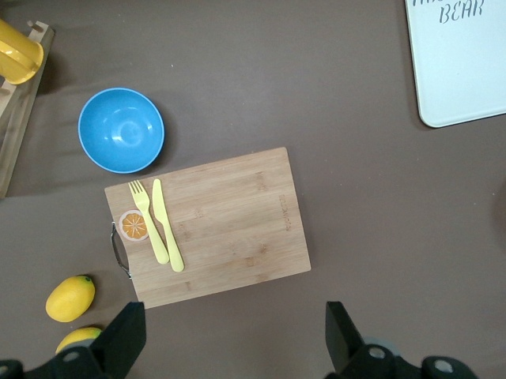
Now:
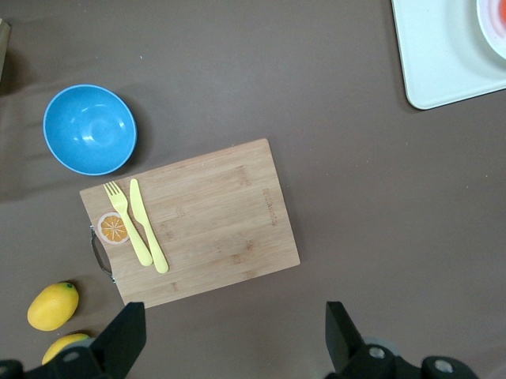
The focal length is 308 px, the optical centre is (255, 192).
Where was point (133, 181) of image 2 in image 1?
[156, 181]
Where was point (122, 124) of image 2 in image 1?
[150, 126]
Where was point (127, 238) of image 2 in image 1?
[146, 236]
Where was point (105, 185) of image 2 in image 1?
[130, 184]
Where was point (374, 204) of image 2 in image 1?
[384, 215]
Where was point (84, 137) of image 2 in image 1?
[114, 137]
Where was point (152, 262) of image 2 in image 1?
[168, 260]
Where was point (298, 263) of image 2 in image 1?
[309, 269]
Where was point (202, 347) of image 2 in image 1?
[210, 347]
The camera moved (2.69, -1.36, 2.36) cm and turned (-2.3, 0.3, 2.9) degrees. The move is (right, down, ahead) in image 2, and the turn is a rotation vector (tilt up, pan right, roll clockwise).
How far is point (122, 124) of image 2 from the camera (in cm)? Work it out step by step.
In image 1: (150, 126)
Lens distortion: small
With the camera's turn undone = (150, 126) rotated by (2.3, -0.3, -2.9) degrees = (144, 118)
Parallax in x = 144 − 122 = 22 px
Pixels from centre = 144 − 255 = -111 px
Depth = (focal length × move right − pixels from centre × move ahead) / parallax = (308 × 2.69 − (-111) × 2.36) / 22 = (828.52 − (-261.96)) / 22 = 1090.48 / 22 = 49.6 cm
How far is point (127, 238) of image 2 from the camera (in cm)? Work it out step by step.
In image 1: (146, 236)
Lens distortion: small
With the camera's turn undone = (146, 236) rotated by (2.3, -0.3, -2.9) degrees = (147, 229)
Parallax in x = 147 − 127 = 20 px
Pixels from centre = 147 − 255 = -108 px
Depth = (focal length × move right − pixels from centre × move ahead) / parallax = (308 × 2.69 − (-108) × 2.36) / 20 = (828.52 − (-254.88)) / 20 = 1083.4 / 20 = 54.2 cm
